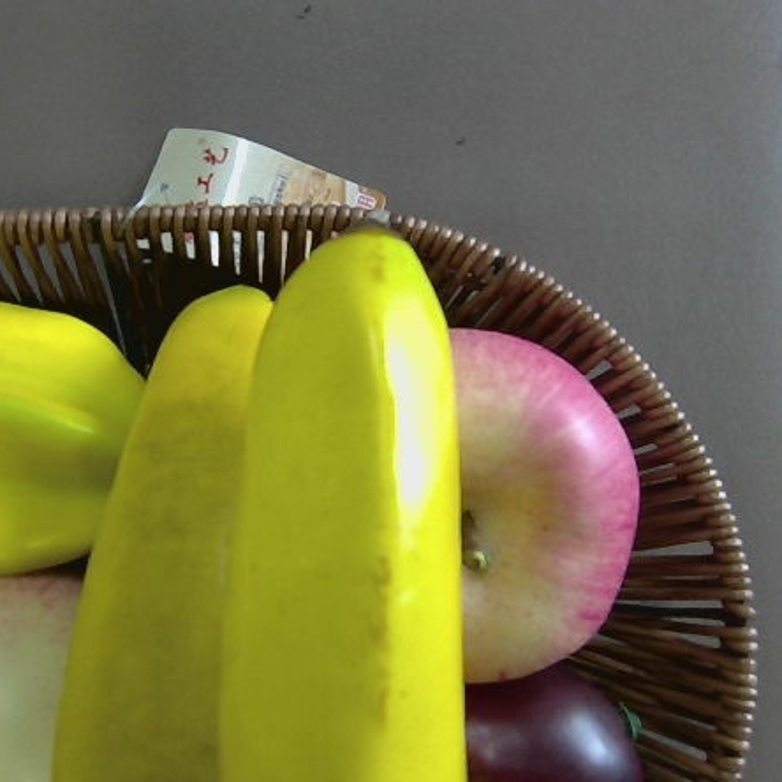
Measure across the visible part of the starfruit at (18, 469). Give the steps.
Real size ≈ 6.8 cm
Edges: (18, 307), (18, 573)
Size in the image = 573 - 307 = 266 px
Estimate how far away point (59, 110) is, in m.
0.26
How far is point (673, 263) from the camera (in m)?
0.26
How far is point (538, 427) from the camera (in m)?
0.17
